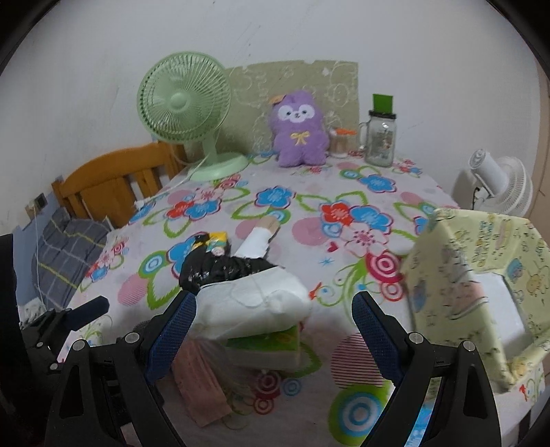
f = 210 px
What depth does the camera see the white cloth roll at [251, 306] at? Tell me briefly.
13.8 cm.
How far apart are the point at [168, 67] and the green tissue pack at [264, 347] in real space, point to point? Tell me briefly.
Best guess: 49.6 cm.
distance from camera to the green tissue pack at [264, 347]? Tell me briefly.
The camera is 13.3 cm from the green tissue pack at [264, 347].
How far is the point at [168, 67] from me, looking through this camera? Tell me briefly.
29.0 cm from the camera.
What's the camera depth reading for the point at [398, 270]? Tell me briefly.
That's 22.3 cm.
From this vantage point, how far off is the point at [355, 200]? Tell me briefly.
It's roughly 35.3 cm from the lens.
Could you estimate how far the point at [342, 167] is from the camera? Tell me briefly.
The camera is 47.5 cm from the point at [342, 167].
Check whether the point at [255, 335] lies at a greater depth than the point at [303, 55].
no
